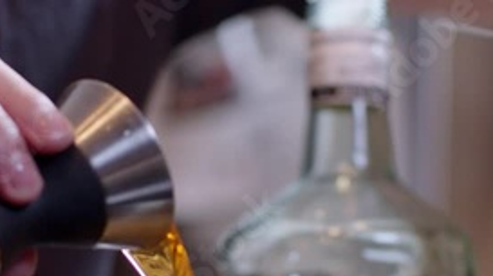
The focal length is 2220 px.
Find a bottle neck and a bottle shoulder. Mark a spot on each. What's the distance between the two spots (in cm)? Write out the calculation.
Bottle neck: at (351, 139), depth ≈ 107.7 cm
Bottle shoulder: at (344, 224), depth ≈ 109.2 cm
Gap in the image plane ≈ 4.1 cm
Depth gap = 109.2 − 107.7 = 1.5 cm
Distance = √(gap in the image plane² + depth gap²) = √(4.1² + 1.5²) = 4.4 cm
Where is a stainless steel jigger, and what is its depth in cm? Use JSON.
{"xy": [64, 215], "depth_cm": 62.9}
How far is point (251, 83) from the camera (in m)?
1.33
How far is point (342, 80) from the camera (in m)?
0.96
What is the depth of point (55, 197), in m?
0.63
